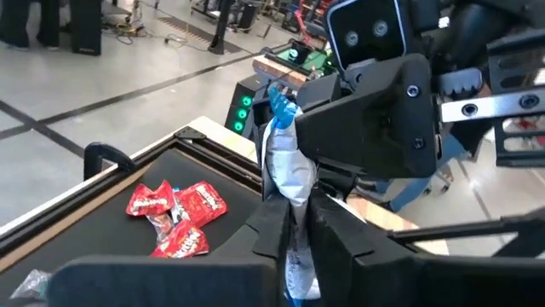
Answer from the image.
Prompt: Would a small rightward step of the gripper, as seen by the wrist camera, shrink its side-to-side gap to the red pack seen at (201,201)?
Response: no

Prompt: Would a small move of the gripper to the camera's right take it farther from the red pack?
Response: yes

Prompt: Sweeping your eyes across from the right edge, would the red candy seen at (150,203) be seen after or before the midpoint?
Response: after

